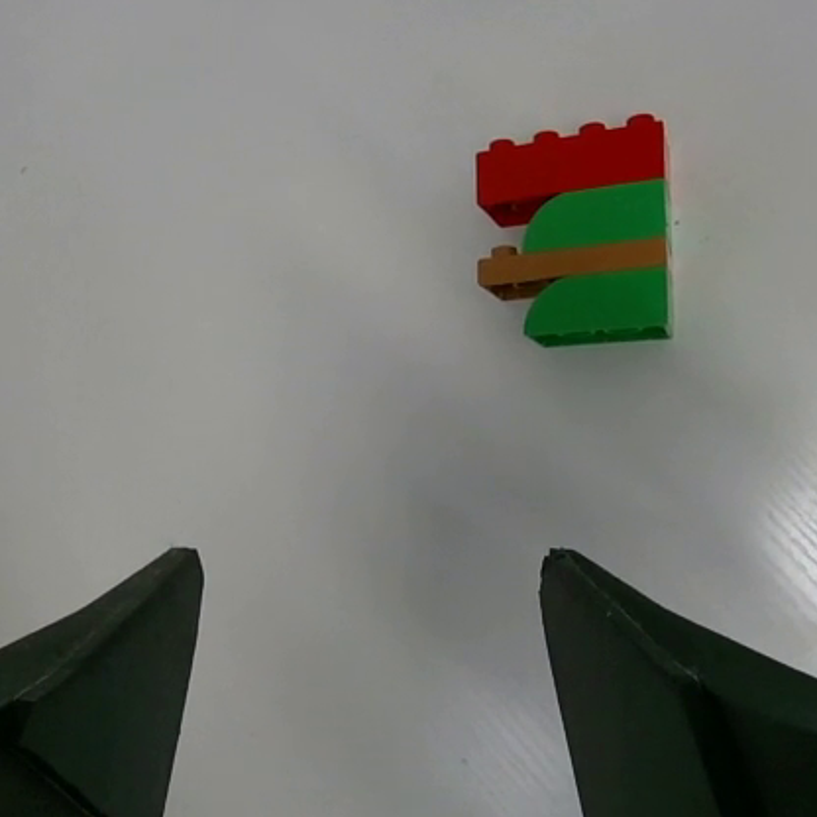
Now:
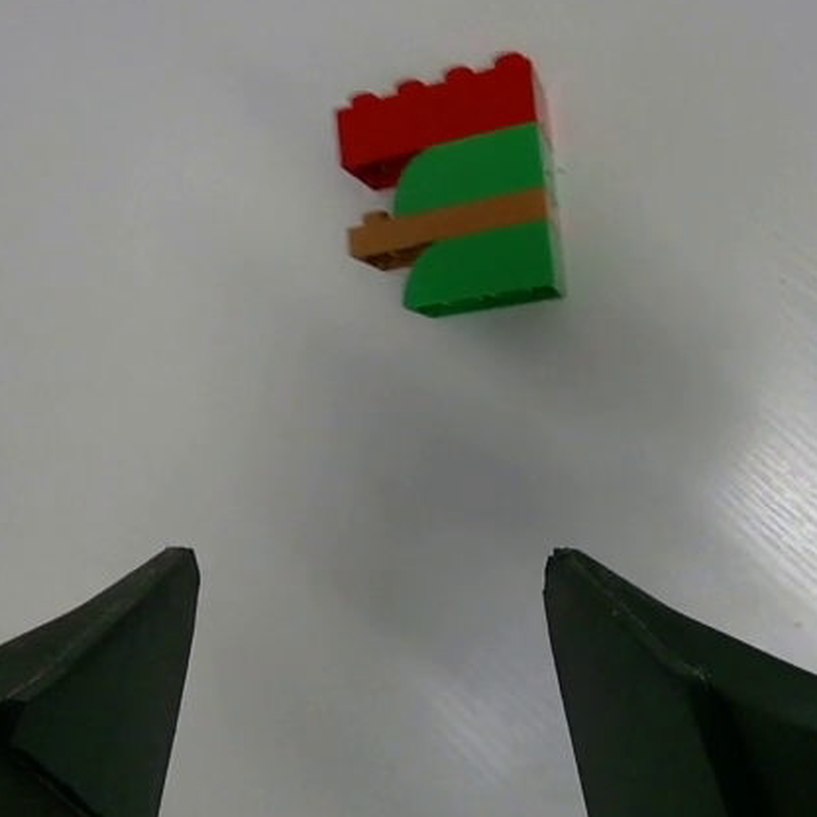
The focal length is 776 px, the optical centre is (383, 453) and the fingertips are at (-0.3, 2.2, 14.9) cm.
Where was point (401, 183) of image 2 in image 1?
[533, 222]
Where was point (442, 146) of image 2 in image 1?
[575, 192]
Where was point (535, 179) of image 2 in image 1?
[658, 229]
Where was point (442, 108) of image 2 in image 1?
[576, 159]
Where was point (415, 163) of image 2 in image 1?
[547, 206]
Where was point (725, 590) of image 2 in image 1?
[800, 622]
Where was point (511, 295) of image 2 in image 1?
[622, 332]
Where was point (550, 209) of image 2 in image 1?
[668, 257]
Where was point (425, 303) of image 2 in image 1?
[542, 333]
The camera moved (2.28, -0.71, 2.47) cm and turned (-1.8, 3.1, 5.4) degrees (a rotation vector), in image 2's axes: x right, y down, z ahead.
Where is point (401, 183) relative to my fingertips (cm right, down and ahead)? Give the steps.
In image 1: (533, 222)
Lens distortion: small
Without the rotation = (533, 222) rotated by (1.8, -3.1, -5.4) degrees = (468, 186)
Parallax in x = 468 - 401 = 67 px
Pixels from centre = 468 - 383 = 85 px
Depth = (focal length * move right - pixels from centre * move ahead) / parallax = (776 * 2.28 - 85 * 2.47) / 67 = (1769.28 - 209.95) / 67 = 1559.33 / 67 = 23.3 cm
Right of the camera = (x - centre x) * depth / focal length = (401 - 383) * 23.3 / 776 = 0.5 cm
Down from the camera = (y - centre y) * depth / focal length = (183 - 453) * 23.3 / 776 = -8.1 cm
From the fingertips = (right, down, depth) - fingertips = (0.5, -8.1, 23.3) - (-0.3, 2.2, 14.9) = (0.8, -10.3, 8.4) cm
Between the fingers? no
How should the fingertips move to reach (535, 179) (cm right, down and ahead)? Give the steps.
In image 1: (658, 229)
Lens distortion: small
Without the rotation = (658, 229) rotated by (1.8, -3.1, -5.4) degrees = (591, 184)
Parallax in x = 591 - 535 = 56 px
Pixels from centre = 591 - 383 = 208 px
Depth = (focal length * move right - pixels from centre * move ahead) / parallax = (776 * 2.28 - 208 * 2.47) / 56 = (1769.28 - 513.76) / 56 = 1255.52 / 56 = 22.4 cm
Right of the camera = (x - centre x) * depth / focal length = (535 - 383) * 22.4 / 776 = 4.4 cm
Down from the camera = (y - centre y) * depth / focal length = (179 - 453) * 22.4 / 776 = -7.9 cm
From the fingertips = (right, down, depth) - fingertips = (4.4, -7.9, 22.4) - (-0.3, 2.2, 14.9) = (4.7, -10.1, 7.5) cm
Between the fingers? no
